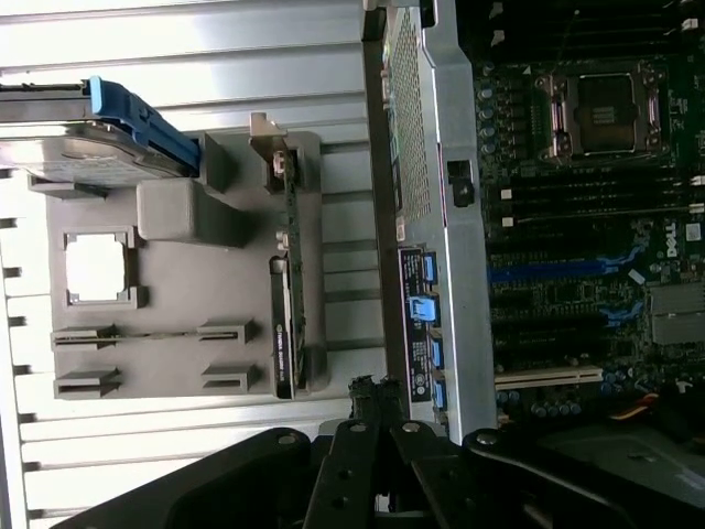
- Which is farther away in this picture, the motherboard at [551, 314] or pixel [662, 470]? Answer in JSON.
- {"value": "motherboard at [551, 314]"}
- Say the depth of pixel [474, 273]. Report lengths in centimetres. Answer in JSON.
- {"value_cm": 18.3}
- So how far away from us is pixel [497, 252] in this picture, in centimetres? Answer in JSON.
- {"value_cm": 33.2}
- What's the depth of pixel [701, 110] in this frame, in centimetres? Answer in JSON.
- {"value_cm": 33.2}
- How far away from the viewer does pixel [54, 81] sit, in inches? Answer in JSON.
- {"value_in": 13.7}
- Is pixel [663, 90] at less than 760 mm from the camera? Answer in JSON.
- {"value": true}
